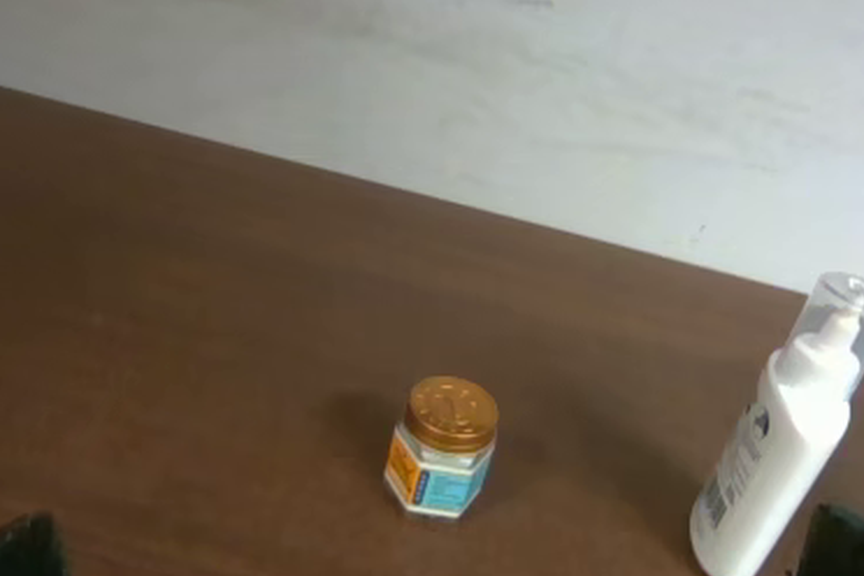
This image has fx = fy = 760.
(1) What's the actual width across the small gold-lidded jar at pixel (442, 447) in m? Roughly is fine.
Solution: 0.04
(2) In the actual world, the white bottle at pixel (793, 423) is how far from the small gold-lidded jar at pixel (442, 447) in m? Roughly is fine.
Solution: 0.13
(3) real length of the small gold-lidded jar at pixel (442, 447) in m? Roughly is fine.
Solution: 0.06
